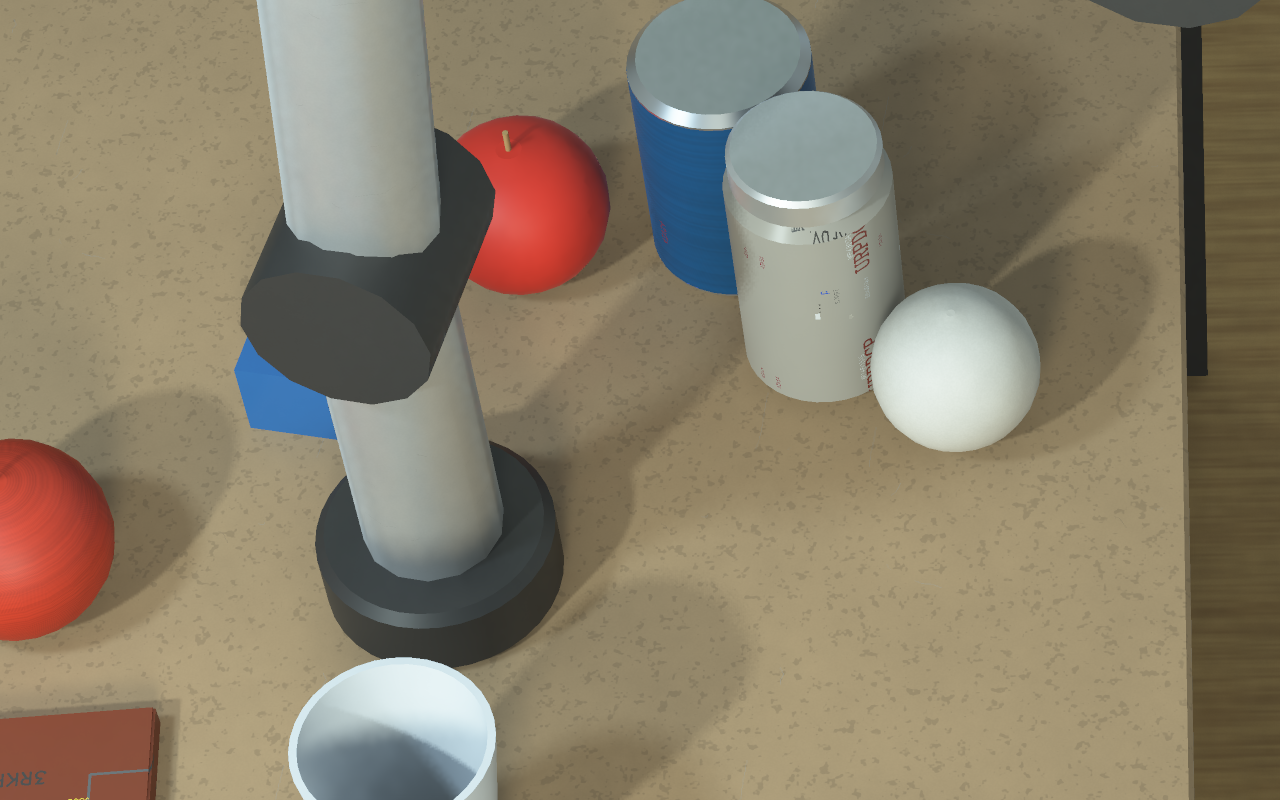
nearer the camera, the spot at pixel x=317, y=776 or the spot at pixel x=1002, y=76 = The spot at pixel x=317, y=776.
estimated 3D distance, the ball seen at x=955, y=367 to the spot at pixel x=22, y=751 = 1.3 ft.
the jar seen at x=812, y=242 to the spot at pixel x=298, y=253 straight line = 0.8 ft.
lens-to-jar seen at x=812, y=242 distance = 5.6 ft.
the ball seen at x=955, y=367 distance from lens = 5.6 ft.
